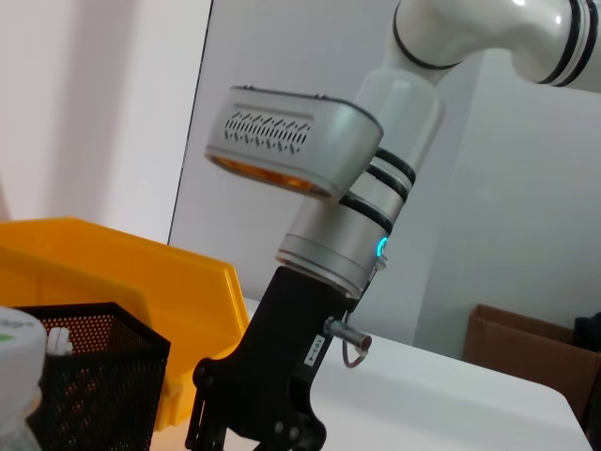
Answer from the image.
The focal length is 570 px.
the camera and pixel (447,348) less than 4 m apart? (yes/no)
yes
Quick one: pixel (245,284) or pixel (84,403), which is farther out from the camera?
pixel (245,284)
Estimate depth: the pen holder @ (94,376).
0.31 m
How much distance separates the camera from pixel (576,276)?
2.67 m
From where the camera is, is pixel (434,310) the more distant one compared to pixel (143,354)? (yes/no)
yes
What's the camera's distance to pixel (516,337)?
2.38 m
